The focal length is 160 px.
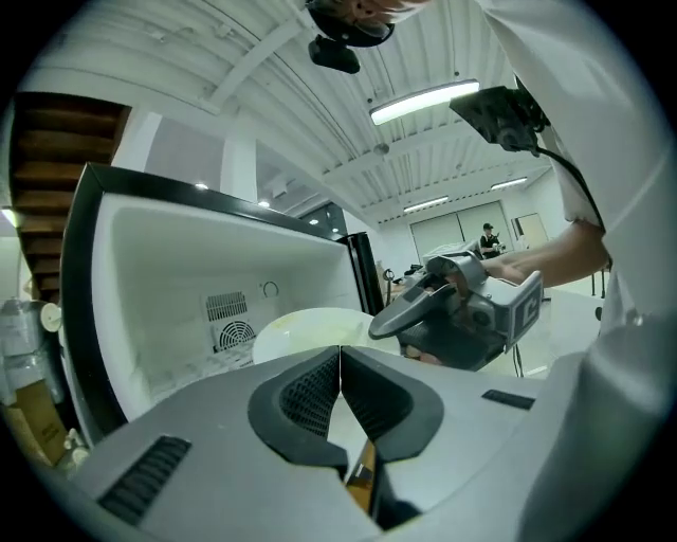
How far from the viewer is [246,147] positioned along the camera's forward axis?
145.7 centimetres

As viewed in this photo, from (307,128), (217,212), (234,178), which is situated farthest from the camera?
(307,128)

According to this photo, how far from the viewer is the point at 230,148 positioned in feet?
4.08

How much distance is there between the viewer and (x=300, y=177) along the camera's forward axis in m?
2.58

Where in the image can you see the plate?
(300, 323)

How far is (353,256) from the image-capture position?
0.41 meters

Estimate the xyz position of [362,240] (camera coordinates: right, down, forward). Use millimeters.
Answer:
(60, -72, 411)

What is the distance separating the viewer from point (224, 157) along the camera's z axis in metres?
1.18

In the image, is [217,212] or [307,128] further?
[307,128]

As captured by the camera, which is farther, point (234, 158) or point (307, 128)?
point (307, 128)

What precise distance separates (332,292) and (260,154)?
7.867 ft

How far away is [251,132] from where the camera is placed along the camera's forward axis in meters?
1.53

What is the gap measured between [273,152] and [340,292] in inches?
94.62

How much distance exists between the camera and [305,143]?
2155 millimetres

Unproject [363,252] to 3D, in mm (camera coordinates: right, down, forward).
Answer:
(62, -41, 409)

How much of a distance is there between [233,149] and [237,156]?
89mm

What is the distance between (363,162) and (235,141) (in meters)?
2.25

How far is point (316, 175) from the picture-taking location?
9.184ft
